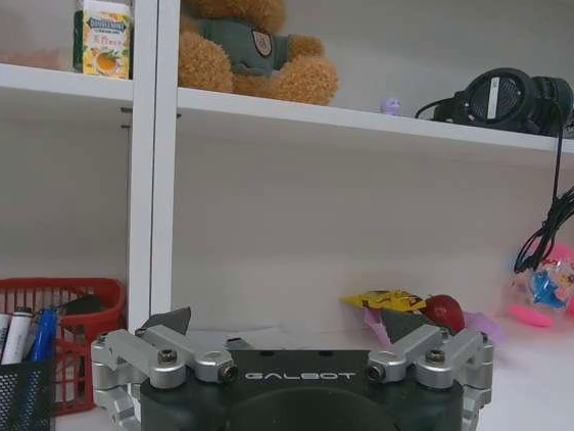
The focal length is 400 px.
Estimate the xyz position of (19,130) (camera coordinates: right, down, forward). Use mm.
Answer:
(-353, -113, 511)

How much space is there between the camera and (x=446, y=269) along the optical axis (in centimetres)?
82.0

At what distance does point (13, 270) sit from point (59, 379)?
19.7 centimetres

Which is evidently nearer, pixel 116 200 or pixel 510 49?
pixel 116 200

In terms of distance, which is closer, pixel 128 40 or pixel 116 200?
pixel 128 40

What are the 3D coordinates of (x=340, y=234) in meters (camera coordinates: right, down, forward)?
(0.095, 0.034, 0.719)

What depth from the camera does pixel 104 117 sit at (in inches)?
17.62

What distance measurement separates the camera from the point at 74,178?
1.773 feet

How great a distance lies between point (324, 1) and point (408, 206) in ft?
1.28

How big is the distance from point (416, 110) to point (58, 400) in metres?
0.72

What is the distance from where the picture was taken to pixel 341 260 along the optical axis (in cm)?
72.4

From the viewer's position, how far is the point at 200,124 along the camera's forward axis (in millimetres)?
463

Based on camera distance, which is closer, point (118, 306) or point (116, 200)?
point (118, 306)

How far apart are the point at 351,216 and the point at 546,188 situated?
1.641 feet

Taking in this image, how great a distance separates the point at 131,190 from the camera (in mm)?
354

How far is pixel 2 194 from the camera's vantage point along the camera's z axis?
50.9 cm

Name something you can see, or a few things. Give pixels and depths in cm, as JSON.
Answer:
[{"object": "blue pen", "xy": [42, 333], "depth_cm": 35.4}]

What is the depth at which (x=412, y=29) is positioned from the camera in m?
0.74
